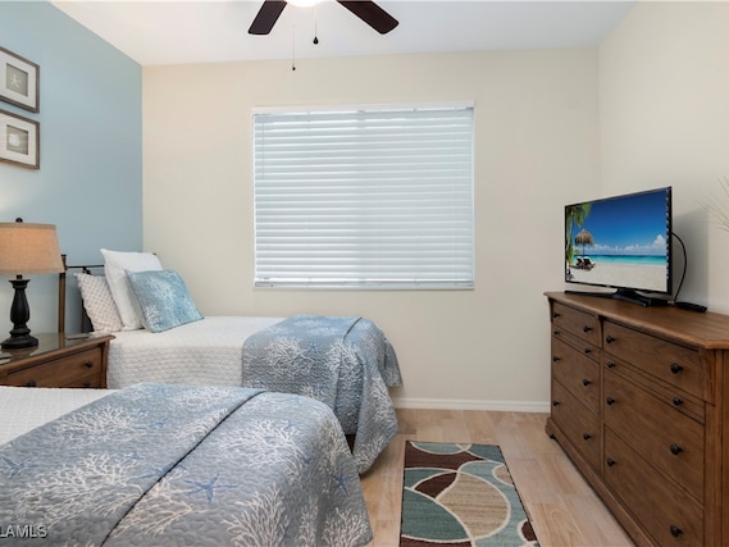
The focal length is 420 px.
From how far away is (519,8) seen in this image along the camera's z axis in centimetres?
263

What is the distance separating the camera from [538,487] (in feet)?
7.07

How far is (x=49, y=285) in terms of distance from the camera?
2592 millimetres

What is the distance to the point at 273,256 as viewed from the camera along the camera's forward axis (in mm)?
3458

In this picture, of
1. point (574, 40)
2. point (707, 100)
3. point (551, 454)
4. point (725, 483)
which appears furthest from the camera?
point (574, 40)

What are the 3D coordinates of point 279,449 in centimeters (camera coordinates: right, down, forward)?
(-22, 45, 106)

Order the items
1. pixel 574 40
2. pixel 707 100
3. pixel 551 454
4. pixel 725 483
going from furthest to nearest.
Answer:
1. pixel 574 40
2. pixel 551 454
3. pixel 707 100
4. pixel 725 483

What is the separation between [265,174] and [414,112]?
1.31 m

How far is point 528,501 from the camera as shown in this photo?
2.03 m

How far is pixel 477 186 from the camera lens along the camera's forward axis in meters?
3.22

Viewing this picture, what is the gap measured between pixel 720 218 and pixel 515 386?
5.93ft

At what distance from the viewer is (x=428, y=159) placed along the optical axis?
329 cm

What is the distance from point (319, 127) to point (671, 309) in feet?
8.82

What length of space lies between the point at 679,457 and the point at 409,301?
2.05m

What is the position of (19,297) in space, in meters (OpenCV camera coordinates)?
(-1.74, 0.12, 2.12)

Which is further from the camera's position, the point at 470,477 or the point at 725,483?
the point at 470,477

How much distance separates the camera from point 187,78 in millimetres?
3465

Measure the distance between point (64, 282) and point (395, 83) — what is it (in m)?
2.71

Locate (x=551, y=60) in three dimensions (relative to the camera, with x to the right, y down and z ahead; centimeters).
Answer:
(143, -162, 315)

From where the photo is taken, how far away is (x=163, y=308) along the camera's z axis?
267 centimetres

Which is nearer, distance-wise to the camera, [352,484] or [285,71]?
[352,484]

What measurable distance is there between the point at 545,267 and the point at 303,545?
2751 mm
